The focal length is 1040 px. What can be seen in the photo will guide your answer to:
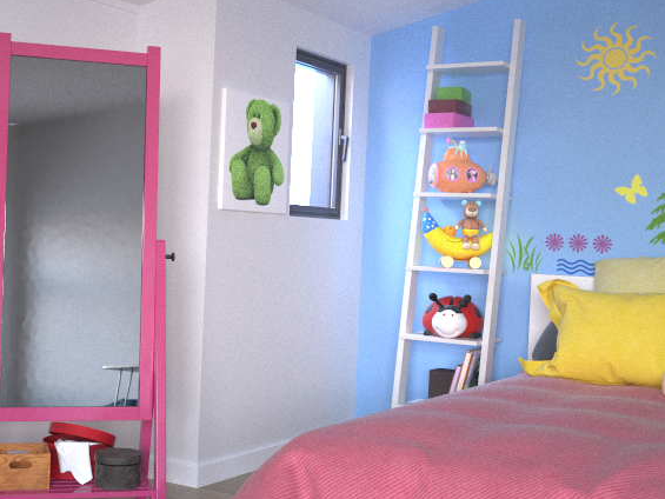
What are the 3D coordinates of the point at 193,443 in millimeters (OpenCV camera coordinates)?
(-502, 700, 3744)

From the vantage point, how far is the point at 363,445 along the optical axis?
249 cm

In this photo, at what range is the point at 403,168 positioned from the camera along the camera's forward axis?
185 inches

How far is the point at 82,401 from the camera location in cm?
304

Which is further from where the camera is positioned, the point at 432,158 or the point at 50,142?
the point at 432,158

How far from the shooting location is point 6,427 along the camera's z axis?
3402 millimetres

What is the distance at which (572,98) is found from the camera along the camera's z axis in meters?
4.33

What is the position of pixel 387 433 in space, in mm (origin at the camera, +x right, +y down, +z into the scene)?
(134, 451, 2564)

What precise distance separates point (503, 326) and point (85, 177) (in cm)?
207

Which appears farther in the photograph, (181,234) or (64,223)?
(181,234)

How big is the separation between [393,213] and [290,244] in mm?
668

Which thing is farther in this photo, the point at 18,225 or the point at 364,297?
the point at 364,297

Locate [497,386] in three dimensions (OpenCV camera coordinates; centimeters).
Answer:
(53, 44, 339)

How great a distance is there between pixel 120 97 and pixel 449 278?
1.93 m

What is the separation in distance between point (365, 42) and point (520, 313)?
4.57ft

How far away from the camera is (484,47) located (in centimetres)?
451

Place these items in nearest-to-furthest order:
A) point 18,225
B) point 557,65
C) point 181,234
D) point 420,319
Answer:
point 18,225
point 181,234
point 557,65
point 420,319

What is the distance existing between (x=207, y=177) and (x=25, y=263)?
90 cm

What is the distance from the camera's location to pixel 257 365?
4054mm

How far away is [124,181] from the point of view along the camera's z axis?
123 inches

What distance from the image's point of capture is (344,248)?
4637 millimetres

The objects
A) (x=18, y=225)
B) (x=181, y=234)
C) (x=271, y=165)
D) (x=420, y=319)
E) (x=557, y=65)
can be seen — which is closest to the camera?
(x=18, y=225)

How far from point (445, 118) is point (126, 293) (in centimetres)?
178
